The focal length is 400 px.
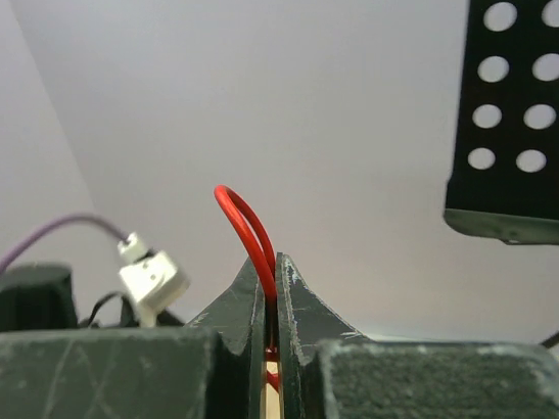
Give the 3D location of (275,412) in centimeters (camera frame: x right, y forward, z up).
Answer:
(-0.8, 73.2, -37.4)

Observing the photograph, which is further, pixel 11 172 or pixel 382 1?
pixel 11 172

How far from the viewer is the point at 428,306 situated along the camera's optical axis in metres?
0.80

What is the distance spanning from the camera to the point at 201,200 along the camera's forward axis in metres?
0.82

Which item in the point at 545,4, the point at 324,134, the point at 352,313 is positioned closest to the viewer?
the point at 545,4

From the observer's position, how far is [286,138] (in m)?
0.70

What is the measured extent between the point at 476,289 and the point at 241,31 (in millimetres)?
620

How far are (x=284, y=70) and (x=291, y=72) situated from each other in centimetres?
1.2

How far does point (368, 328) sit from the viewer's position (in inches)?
34.24

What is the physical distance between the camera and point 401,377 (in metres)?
0.03

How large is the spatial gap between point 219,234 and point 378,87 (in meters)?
0.44

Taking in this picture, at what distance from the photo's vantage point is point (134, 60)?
70.6 centimetres

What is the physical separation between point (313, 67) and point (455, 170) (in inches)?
12.19

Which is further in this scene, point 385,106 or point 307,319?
point 385,106

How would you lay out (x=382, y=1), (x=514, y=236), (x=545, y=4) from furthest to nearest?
(x=382, y=1), (x=514, y=236), (x=545, y=4)

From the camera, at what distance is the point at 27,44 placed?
29.27 inches

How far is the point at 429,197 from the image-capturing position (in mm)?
686

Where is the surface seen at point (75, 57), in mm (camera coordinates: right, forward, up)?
(-376, 733, 279)

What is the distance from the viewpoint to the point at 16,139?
0.72 metres

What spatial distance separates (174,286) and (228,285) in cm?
57.2

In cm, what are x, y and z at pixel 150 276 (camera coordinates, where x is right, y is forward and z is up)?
(-11.4, 35.5, -6.0)

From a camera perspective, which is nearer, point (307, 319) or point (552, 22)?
point (307, 319)

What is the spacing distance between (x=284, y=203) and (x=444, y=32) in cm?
38.6
